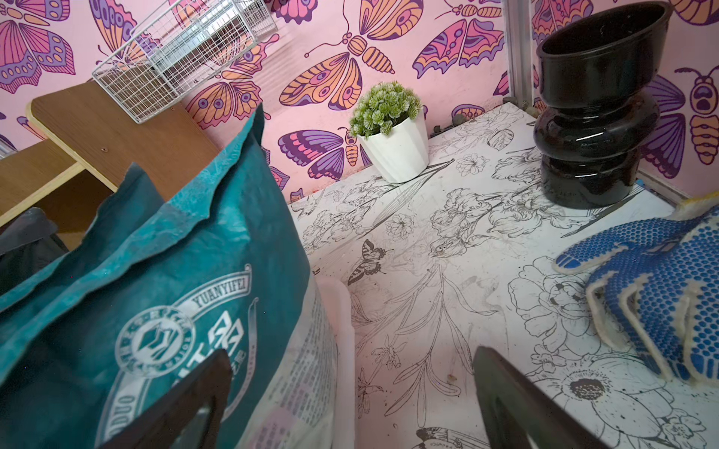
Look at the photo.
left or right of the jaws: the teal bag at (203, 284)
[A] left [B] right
[A] left
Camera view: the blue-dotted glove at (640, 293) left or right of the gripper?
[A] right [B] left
[A] right
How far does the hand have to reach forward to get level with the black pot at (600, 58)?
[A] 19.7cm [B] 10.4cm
[A] 19.7cm
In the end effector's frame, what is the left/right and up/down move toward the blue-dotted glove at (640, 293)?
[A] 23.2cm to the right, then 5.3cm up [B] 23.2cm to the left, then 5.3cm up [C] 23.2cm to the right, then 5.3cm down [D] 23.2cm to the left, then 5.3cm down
[C] 23.2cm to the right, then 5.3cm down
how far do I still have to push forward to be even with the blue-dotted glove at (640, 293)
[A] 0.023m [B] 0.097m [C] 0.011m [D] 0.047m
[B] 0.097m
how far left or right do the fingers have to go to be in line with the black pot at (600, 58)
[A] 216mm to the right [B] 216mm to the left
[A] 216mm to the right
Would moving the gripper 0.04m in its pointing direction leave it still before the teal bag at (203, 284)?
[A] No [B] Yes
[A] No
